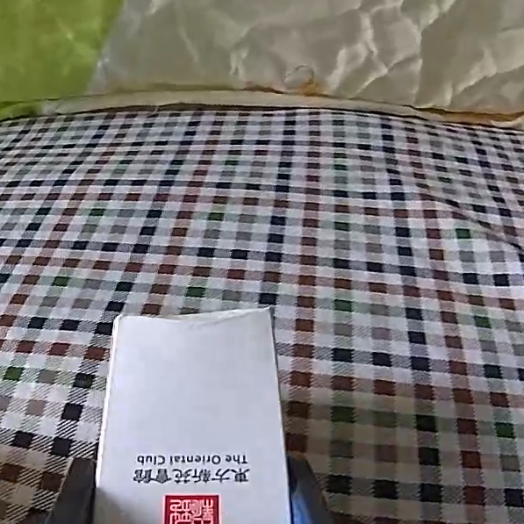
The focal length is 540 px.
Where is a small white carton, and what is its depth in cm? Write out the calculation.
Position in the image: (191, 516)
Edges: (98, 479), (285, 468)
Apparent size = sqrt((285 - 98)^2 + (479 - 468)^2) = 187 px
Actual size ≈ 3.9 cm
Distance from the camera = focal length * actual size / apparent size = 540 * 3.9 / 187 = 11.3 cm
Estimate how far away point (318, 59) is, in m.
0.273
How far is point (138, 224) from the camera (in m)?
0.236
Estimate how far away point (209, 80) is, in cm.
29.4
